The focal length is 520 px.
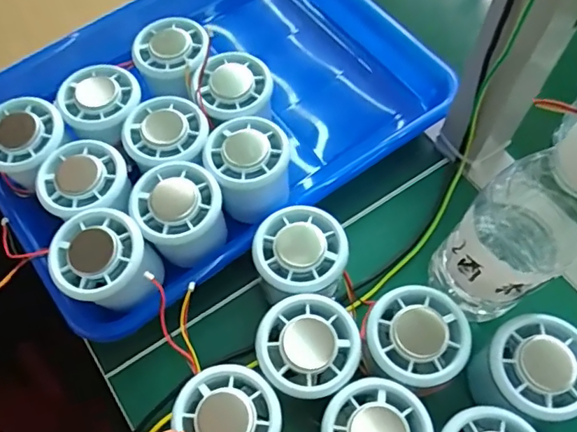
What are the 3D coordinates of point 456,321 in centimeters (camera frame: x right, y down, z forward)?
(9.6, 6.0, 29.5)

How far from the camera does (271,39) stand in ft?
1.70

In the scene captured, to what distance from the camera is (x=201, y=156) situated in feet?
1.15

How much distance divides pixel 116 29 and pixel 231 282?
251 mm

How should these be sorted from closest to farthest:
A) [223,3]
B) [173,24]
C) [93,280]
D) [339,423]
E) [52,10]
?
[339,423] < [93,280] < [173,24] < [223,3] < [52,10]

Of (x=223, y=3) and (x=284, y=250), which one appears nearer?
(x=284, y=250)

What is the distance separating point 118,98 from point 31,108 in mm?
58

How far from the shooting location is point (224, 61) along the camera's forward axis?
15.04 inches

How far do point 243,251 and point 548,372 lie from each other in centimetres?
19.4

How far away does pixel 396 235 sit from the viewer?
40.4 centimetres

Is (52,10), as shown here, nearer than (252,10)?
No

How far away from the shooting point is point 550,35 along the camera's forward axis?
0.969ft

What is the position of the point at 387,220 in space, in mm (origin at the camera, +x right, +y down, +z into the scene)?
(76, 4, 401)

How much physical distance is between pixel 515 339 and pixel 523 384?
25 mm

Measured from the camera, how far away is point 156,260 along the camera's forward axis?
1.139ft

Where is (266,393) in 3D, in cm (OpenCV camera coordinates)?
(-1.2, 9.6, 27.8)

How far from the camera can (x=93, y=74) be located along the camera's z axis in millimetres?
382

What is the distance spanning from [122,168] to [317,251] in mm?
139

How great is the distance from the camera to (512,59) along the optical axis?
0.30 metres

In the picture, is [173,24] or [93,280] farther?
[173,24]

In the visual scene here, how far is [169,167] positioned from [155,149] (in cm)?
2.2

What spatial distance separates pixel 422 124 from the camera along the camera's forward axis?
392mm

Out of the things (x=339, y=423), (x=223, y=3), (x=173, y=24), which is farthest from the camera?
(x=223, y=3)
